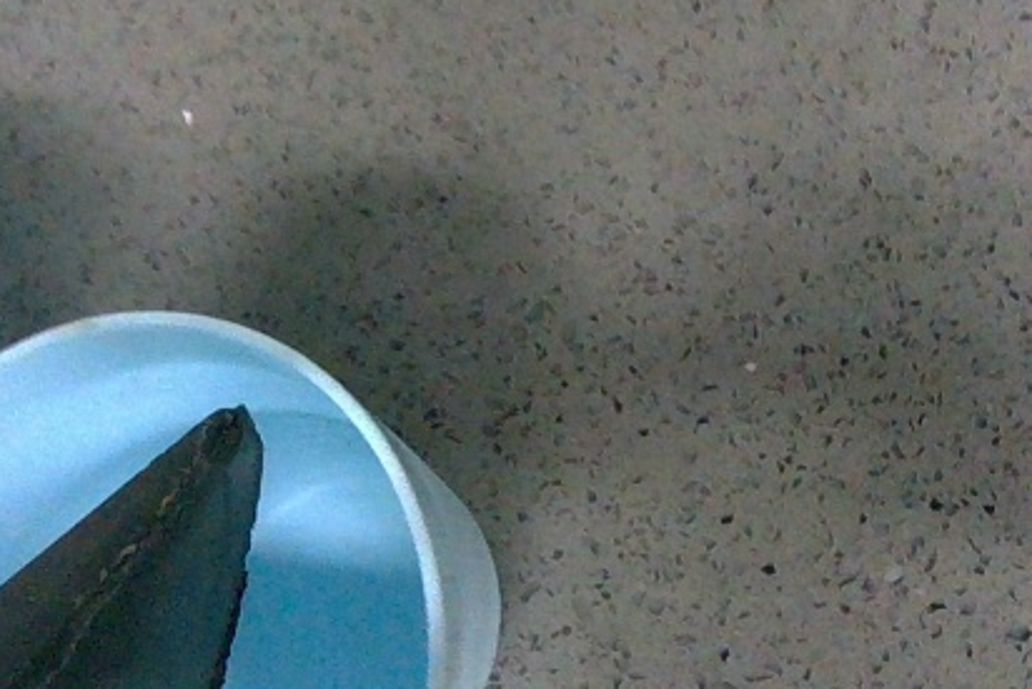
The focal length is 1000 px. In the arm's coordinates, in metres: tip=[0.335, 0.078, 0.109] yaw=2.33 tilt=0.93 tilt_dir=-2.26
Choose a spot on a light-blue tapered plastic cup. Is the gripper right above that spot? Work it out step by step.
Light-blue tapered plastic cup: at (369, 617)
Where the gripper would land: (669, 512)
Gap right in the picture ≈ -0.055 m
Gap up in the picture ≈ -0.018 m
Picture right, in the arm's axes = (cos(yaw), sin(yaw)) = (cos(2.33), sin(2.33)) = (-0.688, 0.725)
Picture up, in the arm's axes = (-sin(yaw), cos(yaw)) = (-0.725, -0.688)
Move = gap right × picture right + gap up × picture up = -0.055 × (-0.688, 0.725) + (-0.018) × (-0.725, -0.688) = (0.051, -0.027) m
Target = tip + move = (0.335, 0.078) + (0.051, -0.027) = (0.386, 0.051) m
Length of the move = √(0.051² + (-0.027)²) = 0.058 m
Lined up (within 0.02 m)? 0.058 ≥ 0.02, so no
